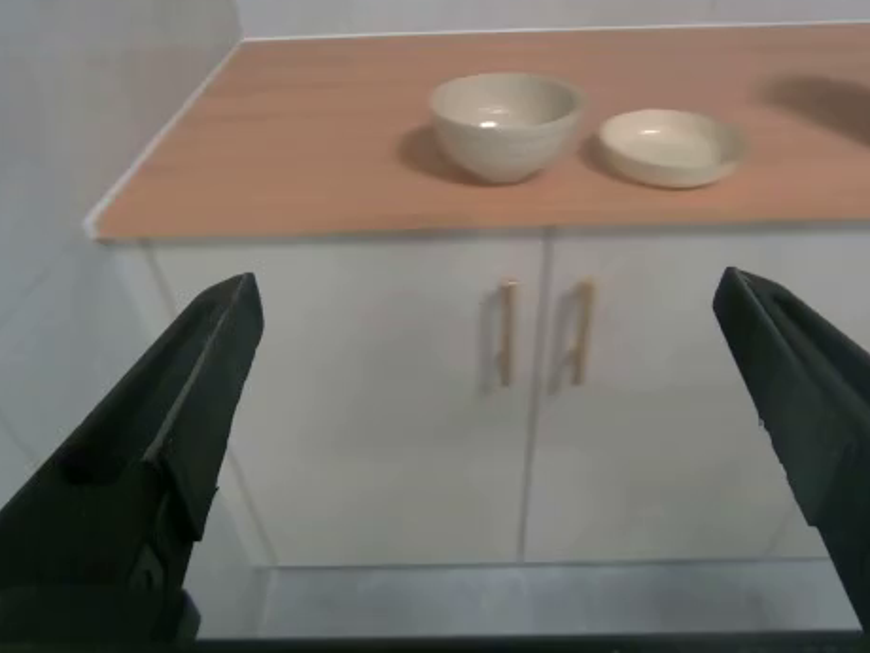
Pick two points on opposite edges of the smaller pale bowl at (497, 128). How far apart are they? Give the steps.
Real size ≈ 13.1 cm
Edges: (434, 128), (575, 128)
Size in the image = 575 - 434 = 141 px
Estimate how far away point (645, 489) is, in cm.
85.5
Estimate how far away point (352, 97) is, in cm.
78.3
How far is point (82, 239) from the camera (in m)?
0.53
